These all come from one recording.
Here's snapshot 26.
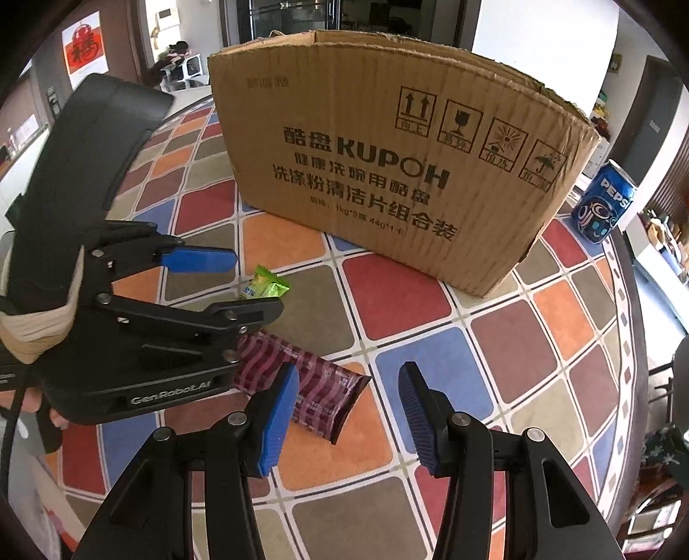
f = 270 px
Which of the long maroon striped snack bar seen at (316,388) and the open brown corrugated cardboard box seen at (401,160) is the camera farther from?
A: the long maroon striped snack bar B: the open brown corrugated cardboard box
A
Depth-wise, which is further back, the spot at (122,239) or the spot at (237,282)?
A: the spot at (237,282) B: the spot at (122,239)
A
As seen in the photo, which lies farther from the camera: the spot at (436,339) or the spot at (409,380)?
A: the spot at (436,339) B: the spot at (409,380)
A
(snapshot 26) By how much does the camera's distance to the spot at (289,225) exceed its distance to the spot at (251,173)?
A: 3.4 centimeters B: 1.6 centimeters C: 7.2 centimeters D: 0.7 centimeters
A
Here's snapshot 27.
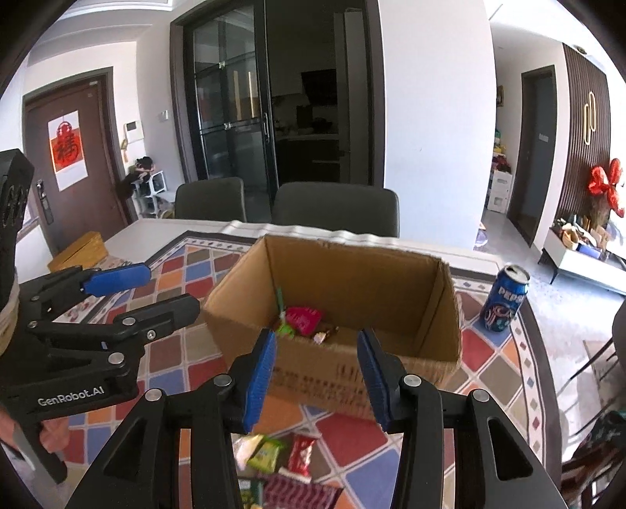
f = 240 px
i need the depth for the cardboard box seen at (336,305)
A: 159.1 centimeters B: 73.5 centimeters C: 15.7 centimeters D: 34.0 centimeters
D
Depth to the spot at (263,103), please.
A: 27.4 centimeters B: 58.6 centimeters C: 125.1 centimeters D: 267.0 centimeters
C
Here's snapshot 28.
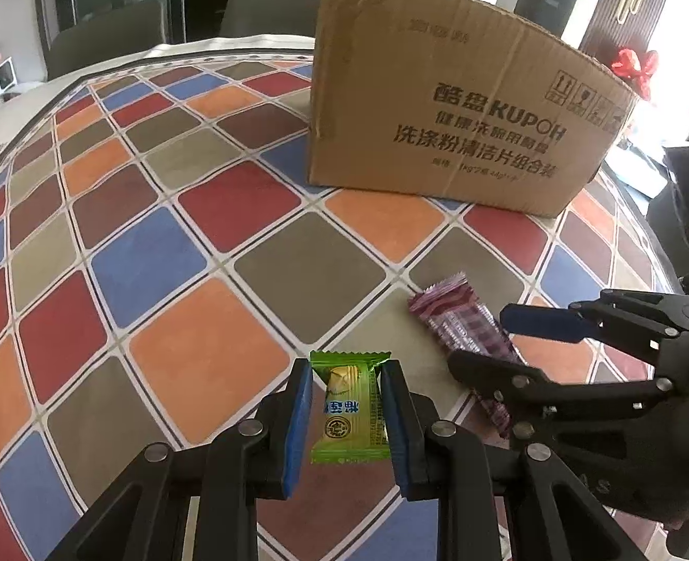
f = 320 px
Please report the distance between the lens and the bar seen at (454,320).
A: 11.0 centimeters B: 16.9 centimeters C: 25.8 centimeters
B
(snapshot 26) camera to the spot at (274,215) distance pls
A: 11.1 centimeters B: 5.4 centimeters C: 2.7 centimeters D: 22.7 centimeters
D
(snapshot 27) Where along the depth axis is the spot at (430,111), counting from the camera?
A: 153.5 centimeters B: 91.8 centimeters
B
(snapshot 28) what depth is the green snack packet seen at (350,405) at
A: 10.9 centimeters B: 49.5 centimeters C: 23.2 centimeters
A
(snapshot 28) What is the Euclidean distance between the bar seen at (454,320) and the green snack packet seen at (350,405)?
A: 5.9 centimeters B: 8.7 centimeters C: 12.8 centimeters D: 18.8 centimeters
B
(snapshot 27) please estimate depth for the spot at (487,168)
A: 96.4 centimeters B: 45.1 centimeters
A
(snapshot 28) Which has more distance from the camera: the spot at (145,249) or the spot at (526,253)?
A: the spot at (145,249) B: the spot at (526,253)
B
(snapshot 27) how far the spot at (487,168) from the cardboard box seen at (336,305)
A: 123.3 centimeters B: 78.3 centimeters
A
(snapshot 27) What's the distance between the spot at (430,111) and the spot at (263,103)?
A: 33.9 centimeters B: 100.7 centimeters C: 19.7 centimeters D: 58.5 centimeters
B
